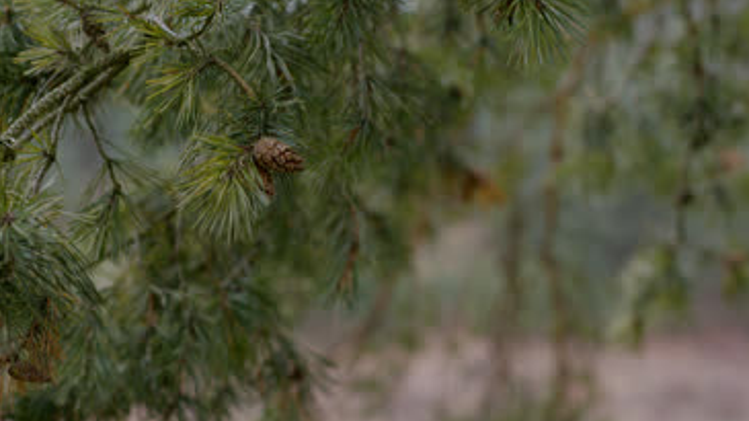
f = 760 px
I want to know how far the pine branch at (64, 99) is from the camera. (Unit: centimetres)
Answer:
52.3 cm or so.
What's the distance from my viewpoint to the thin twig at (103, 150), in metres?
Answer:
0.566 m from the camera.
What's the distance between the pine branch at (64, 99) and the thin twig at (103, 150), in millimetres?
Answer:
The distance is about 57 mm.
